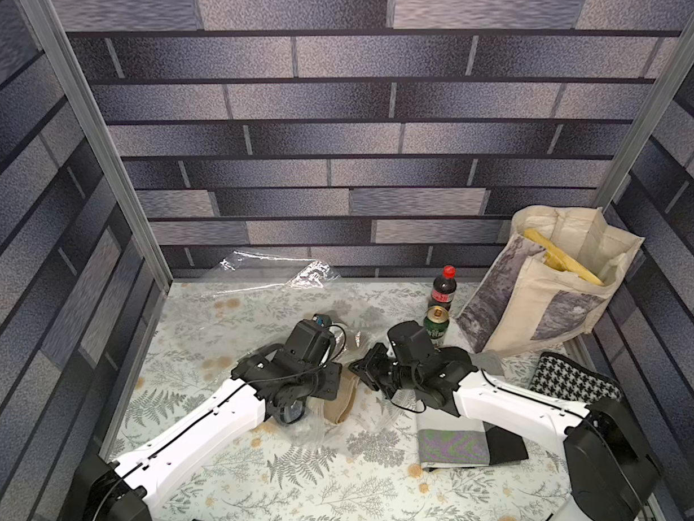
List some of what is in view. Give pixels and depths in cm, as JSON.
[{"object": "dark soy sauce bottle", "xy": [443, 291], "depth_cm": 107.7}, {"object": "yellow object in tote", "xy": [552, 256], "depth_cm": 93.3}, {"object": "beige canvas tote bag", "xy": [561, 265], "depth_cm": 92.0}]
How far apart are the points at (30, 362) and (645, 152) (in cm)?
132.5
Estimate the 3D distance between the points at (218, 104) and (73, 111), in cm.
29.5
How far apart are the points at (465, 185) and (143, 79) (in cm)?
76.8
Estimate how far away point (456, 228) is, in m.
1.14
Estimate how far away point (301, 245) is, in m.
1.18
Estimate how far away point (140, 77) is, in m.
0.83
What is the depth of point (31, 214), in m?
0.73
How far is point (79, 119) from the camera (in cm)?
86.3
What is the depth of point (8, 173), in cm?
67.8
